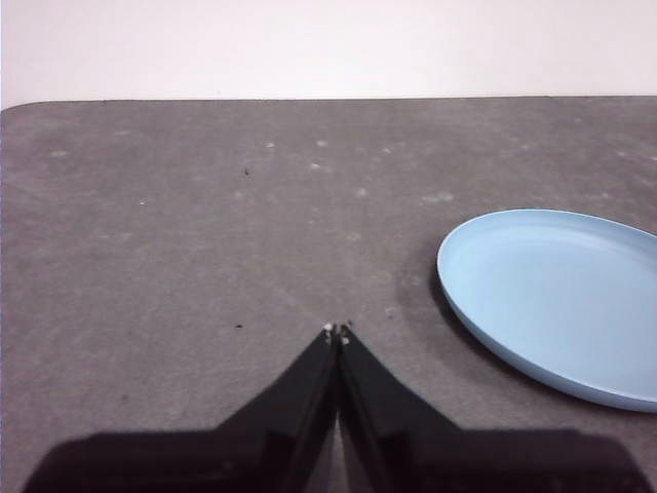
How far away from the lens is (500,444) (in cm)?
5.5

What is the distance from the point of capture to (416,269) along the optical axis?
1.222ft

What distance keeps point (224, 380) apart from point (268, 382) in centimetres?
2.6

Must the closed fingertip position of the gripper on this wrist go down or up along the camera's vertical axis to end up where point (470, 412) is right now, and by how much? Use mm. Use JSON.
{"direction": "down", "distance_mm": 64}

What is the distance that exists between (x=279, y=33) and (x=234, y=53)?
0.075 m

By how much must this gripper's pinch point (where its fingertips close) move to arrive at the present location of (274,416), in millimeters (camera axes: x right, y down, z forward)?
(-11, 3, -50)

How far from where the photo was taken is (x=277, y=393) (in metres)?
0.091

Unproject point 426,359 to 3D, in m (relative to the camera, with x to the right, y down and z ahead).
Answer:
(0.056, 0.070, 0.290)

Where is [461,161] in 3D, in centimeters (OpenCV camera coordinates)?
(15.1, -10.4, 56.3)

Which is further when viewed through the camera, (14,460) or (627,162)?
(627,162)

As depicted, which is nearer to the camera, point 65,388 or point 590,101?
point 65,388

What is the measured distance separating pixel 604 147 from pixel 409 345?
1.590 feet

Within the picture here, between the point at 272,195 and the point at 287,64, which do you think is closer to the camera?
the point at 272,195

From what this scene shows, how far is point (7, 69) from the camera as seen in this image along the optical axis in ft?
2.225

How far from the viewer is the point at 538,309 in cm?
32.7

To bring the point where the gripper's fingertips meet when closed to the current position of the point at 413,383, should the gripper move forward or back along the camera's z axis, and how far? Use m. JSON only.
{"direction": "forward", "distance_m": 0.142}

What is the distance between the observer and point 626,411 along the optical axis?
26.2 cm

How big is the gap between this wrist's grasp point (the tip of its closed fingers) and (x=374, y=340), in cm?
17.6

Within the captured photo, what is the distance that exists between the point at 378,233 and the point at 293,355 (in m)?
0.164

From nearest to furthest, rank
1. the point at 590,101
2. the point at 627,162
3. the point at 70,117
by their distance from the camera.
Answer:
the point at 627,162 < the point at 70,117 < the point at 590,101

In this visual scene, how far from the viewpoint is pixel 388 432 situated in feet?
0.248

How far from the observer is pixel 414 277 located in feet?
1.190

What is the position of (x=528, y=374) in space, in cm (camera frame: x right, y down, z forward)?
(10.9, 7.2, 26.6)

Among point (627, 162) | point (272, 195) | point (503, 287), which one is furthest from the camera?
point (627, 162)

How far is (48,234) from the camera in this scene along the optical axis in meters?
0.393

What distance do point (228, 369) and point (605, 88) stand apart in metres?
0.852

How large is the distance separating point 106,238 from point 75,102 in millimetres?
430
